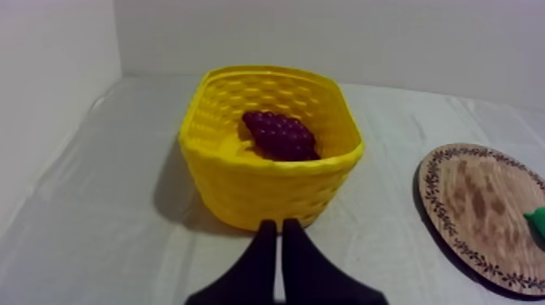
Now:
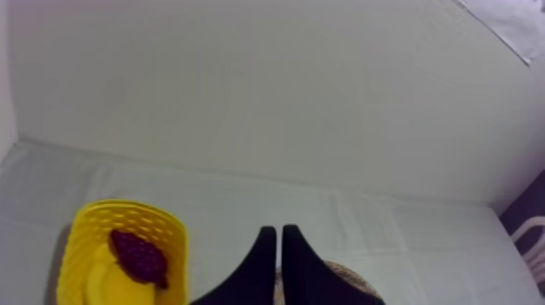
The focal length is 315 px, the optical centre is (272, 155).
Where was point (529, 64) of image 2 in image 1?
out of view
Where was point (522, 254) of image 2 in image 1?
out of view
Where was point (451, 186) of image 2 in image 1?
out of view
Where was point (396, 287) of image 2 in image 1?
out of view
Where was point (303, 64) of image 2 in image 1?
out of view
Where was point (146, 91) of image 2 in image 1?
out of view
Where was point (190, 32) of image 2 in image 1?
out of view
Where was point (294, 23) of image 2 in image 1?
out of view
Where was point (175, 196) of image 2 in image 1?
hidden
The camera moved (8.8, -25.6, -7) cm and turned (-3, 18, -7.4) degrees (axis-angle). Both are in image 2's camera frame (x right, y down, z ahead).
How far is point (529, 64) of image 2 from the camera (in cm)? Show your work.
Match in image 1: out of view, so can't triangulate
Depth ≈ 62.7 cm
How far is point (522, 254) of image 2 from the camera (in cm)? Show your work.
Match in image 1: out of view, so can't triangulate
Depth ≈ 87.6 cm
